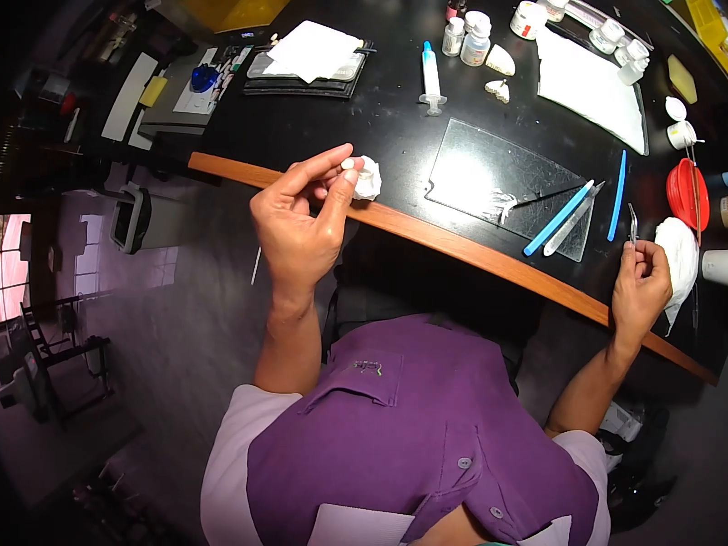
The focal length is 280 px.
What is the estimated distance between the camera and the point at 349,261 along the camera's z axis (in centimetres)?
58.5

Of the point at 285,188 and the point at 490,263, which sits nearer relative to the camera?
the point at 285,188

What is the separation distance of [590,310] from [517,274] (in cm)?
11.6

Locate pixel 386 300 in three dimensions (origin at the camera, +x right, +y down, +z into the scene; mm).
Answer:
(43, 53, 536)

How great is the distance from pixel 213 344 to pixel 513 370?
4.415 ft

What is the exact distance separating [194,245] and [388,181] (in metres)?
1.202

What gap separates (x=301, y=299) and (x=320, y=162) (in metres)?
0.119

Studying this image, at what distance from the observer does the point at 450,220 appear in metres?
0.279

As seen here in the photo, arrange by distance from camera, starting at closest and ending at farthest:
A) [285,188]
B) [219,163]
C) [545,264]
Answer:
1. [285,188]
2. [545,264]
3. [219,163]

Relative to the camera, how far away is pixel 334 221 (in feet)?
0.712

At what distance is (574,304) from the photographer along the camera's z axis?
25.6cm

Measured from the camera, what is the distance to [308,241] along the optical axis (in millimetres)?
215

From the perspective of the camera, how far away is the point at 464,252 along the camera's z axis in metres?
0.278

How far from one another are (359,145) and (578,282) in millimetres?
300

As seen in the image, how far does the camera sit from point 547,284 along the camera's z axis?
0.262 meters

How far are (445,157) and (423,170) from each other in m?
0.030

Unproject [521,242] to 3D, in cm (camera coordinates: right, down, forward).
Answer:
(16.9, -3.5, 26.7)

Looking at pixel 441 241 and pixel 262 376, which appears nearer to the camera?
pixel 441 241

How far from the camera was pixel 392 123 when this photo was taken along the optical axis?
0.919 feet

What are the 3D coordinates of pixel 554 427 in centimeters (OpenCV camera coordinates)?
(30.0, 24.9, 31.8)

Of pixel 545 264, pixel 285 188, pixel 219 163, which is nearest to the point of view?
pixel 285 188

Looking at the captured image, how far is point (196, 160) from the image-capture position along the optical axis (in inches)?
12.41

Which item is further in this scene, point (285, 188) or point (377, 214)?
point (377, 214)
